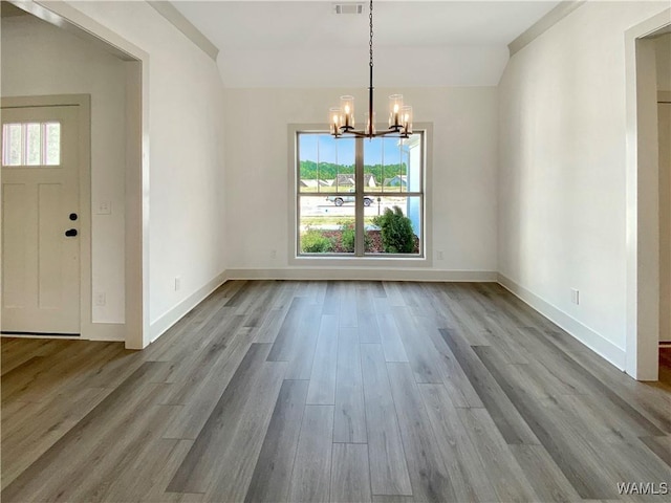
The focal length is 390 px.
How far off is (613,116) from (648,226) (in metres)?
0.86

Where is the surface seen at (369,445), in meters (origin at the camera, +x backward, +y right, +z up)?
(-1.90, 0.17, -0.95)

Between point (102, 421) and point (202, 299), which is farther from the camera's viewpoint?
point (202, 299)

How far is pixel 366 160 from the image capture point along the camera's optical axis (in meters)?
5.80

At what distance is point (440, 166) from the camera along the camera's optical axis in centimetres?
558

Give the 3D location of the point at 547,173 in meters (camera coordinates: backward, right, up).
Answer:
(-3.96, 2.15, 0.79)

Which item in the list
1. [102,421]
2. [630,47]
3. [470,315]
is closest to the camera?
[102,421]

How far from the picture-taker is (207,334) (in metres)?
3.50

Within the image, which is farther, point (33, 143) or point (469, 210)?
point (469, 210)

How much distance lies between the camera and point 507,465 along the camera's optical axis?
5.75ft

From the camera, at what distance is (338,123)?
3555 mm

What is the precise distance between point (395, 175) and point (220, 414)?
4.45 meters

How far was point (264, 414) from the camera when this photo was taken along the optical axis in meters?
2.19

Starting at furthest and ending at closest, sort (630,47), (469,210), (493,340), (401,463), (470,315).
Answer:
(469,210) > (470,315) > (493,340) > (630,47) > (401,463)

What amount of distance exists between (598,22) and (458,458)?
334 cm

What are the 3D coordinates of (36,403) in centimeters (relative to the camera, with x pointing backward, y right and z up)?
(-230, -176, -90)

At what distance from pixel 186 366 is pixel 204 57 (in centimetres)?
366

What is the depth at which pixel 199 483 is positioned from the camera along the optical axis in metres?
1.64

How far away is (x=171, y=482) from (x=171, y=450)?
0.77 ft

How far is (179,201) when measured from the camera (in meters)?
3.98

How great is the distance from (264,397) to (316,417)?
390mm

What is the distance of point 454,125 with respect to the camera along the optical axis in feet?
18.1

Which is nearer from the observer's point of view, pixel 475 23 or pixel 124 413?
pixel 124 413
